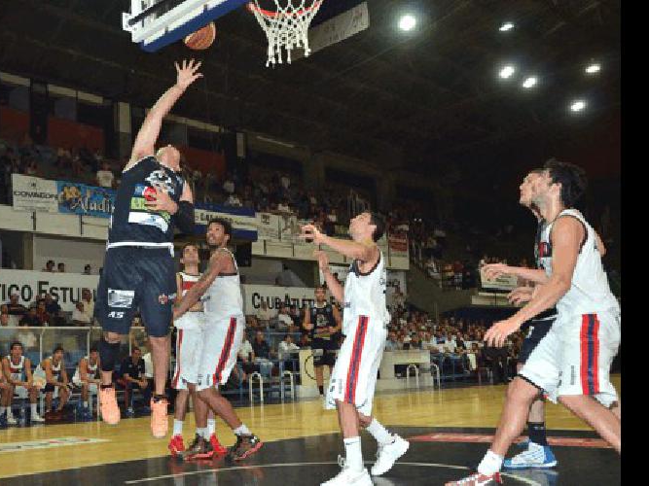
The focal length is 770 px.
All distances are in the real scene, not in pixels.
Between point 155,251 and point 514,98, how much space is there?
2111 centimetres

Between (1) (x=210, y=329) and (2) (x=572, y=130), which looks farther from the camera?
(2) (x=572, y=130)

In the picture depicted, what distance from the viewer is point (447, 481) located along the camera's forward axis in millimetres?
4663

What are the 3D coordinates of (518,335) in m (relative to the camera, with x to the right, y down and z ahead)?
(5.80, 2.79, 23.57)

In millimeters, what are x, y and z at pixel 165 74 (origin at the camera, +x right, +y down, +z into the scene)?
(-4222, -4500, 20358)

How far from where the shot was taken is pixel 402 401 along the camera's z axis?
12908 mm

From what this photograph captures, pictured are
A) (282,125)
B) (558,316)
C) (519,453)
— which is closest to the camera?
(558,316)

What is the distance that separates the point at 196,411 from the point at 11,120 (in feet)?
50.4

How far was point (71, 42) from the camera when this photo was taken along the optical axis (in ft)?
60.1

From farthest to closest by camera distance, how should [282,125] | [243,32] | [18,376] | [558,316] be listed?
[282,125] > [243,32] > [18,376] > [558,316]

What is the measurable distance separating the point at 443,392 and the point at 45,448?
32.2 ft

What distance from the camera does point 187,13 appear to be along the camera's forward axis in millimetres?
6414

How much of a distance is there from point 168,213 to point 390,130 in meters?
22.0

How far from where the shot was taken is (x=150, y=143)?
4.53m

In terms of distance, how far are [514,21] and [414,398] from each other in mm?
9878

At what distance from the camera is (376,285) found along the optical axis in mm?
4971

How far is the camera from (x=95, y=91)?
2084 centimetres

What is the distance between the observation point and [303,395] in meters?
15.1

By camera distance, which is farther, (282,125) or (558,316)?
(282,125)

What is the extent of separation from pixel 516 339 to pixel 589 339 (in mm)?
20149

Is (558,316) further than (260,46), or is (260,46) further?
(260,46)

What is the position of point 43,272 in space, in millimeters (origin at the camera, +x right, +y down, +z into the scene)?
(-5742, 607, 15467)

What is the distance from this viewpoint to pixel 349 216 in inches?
994
